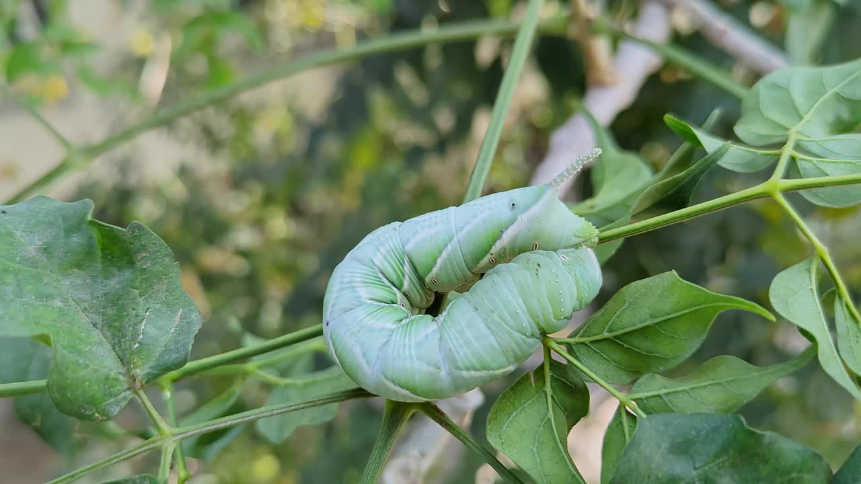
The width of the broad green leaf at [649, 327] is 1.6 cm.
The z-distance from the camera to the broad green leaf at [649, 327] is 14.5 cm.
